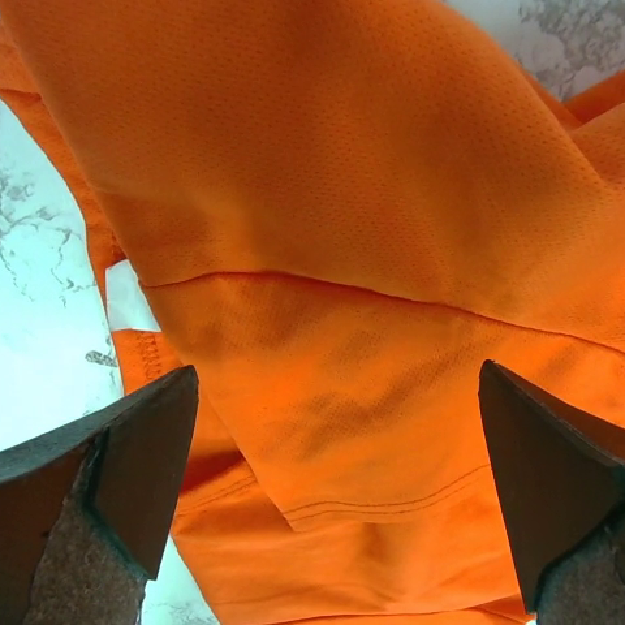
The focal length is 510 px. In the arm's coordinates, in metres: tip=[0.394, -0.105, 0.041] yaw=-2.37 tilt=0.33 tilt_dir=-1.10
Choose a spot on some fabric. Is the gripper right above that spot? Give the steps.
Fabric: at (353, 208)
Spot straight below the gripper: (332, 353)
Offset right in the image ≈ 0.005 m
Offset up in the image ≈ 0.050 m
Image right, in the arm's axes = (cos(yaw), sin(yaw)) = (cos(-2.37), sin(-2.37)) = (-0.717, -0.697)
Image up, in the arm's axes = (-sin(yaw), cos(yaw)) = (0.697, -0.717)
Move = offset right * image right + offset up * image up = 0.005 * (-0.717, -0.697) + 0.050 * (0.697, -0.717) = (0.031, -0.039) m
Target = tip + move = (0.394, -0.105) + (0.031, -0.039) = (0.425, -0.144) m
Length of the move = sqrt(0.031^2 + (-0.039)^2) = 0.050 m
Lined up (within 0.02 m)? 0.050 >= 0.02, so no
